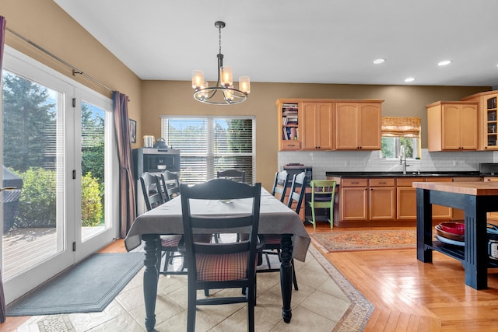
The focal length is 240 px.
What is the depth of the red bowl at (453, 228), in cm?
263.6
